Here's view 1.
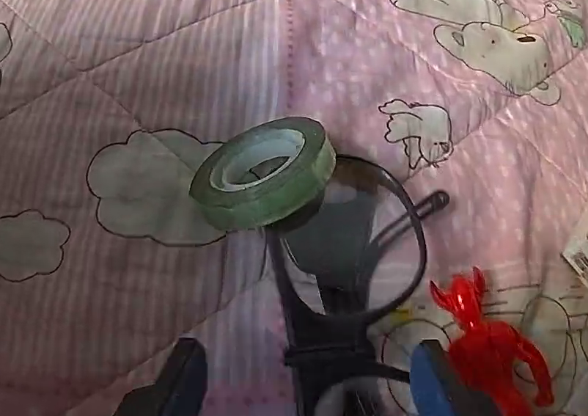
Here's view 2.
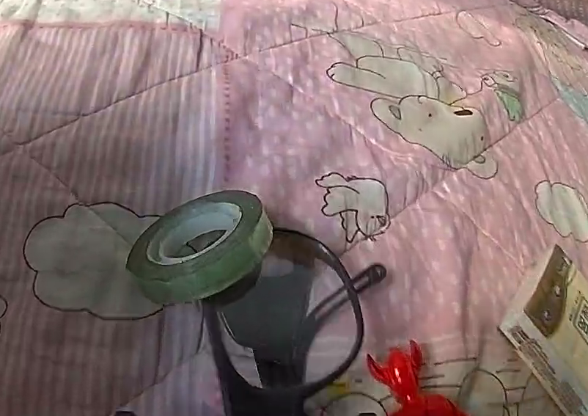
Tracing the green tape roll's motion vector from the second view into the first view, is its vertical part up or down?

up

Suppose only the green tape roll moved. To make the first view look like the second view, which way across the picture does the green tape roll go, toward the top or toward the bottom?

toward the bottom

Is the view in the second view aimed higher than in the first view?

yes

